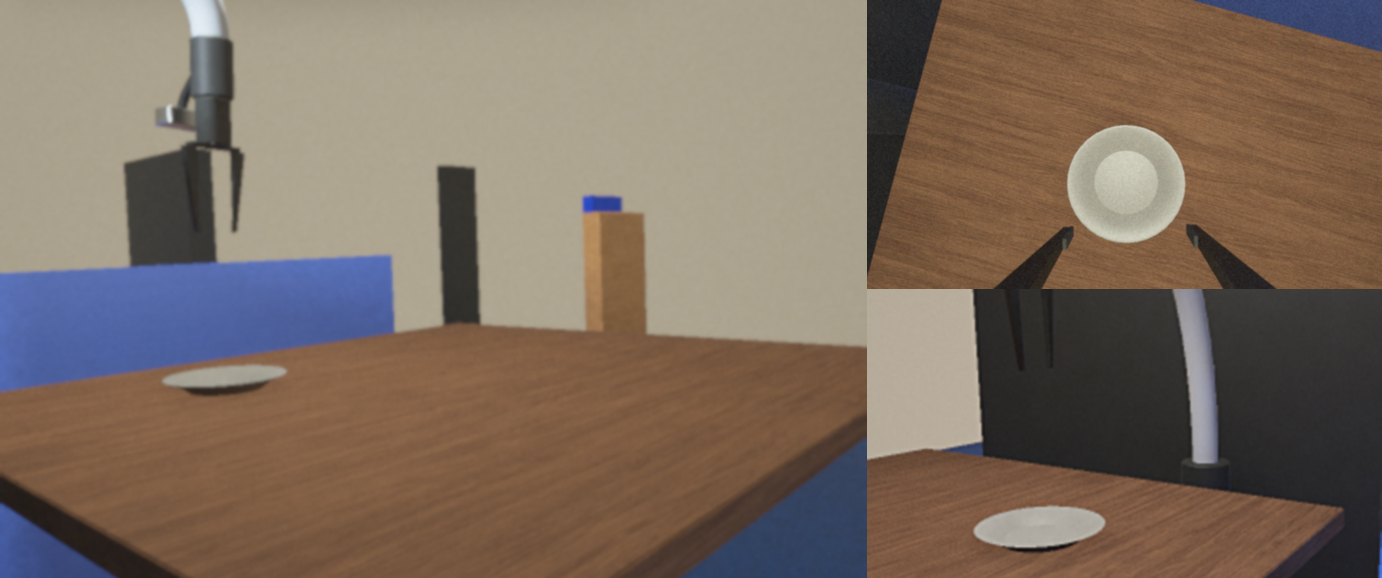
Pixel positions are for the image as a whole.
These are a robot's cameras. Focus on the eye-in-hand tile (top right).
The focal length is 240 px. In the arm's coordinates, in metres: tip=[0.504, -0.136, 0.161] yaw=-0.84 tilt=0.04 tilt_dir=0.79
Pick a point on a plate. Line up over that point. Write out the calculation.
Plate: at (1126, 184)
Where the gripper would land: (1128, 177)
Error right in the picture: about -0.004 m
Error up in the picture: about -0.009 m
Picture right, in the arm's axes = (cos(yaw), sin(yaw)) = (cos(-0.84), sin(-0.84)) = (0.667, -0.745)
Picture up, in the arm's axes = (-sin(yaw), cos(yaw)) = (0.745, 0.667)
Move = error right * picture right + error up * picture up = -0.004 * (0.667, -0.745) + (-0.009) * (0.745, 0.667) = (-0.009, -0.003) m
Goal = tip + move = (0.504, -0.136) + (-0.009, -0.003) = (0.495, -0.139) m
Distance to move = sqrt((-0.009)^2 + (-0.003)^2) = 0.009 m
Lined up to begin with (within 0.02 m)? 0.009 < 0.02, so yes
